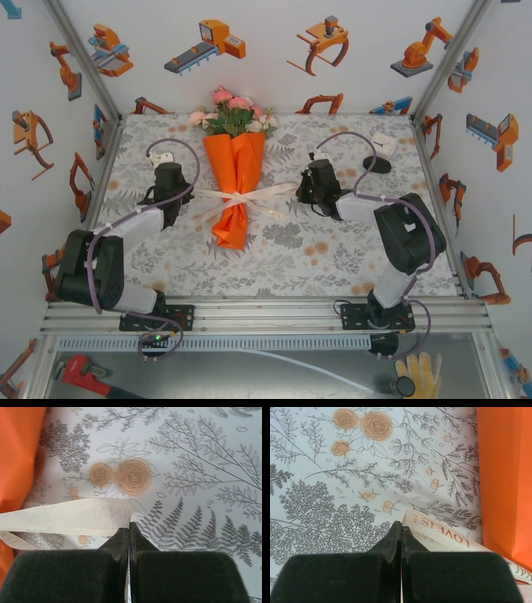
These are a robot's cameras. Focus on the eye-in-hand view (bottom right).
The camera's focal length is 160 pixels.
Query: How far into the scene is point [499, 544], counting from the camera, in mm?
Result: around 186 millimeters
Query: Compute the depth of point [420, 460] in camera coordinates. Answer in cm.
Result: around 21.6 centimeters
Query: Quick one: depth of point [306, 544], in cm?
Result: around 18.9 centimeters
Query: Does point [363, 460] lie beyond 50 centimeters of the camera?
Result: no
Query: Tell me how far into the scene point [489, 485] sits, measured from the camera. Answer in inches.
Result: around 7.3 inches
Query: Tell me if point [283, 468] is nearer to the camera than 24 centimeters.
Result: yes
